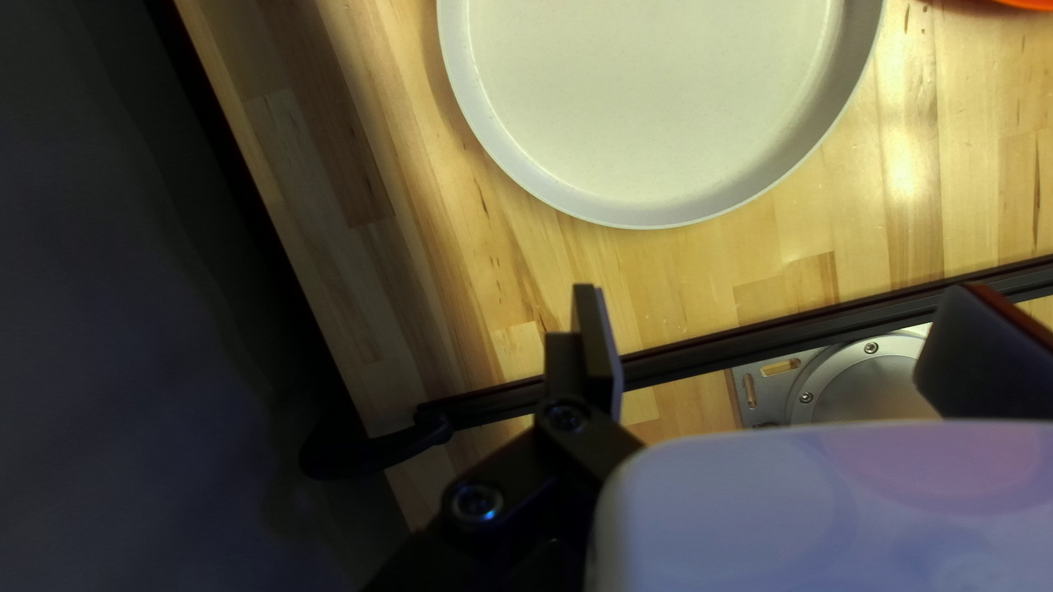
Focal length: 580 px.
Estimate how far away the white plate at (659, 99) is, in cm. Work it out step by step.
Real size ≈ 22.4 cm
Edges: (463, 114), (840, 114)
Size in the image = 840 − 463 = 377 px
Distance from the camera = focal length × real size / size in the image = 580 × 22.4 / 377 = 34.5 cm
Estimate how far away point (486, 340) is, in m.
0.43
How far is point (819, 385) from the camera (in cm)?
41.7
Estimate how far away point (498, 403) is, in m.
0.44
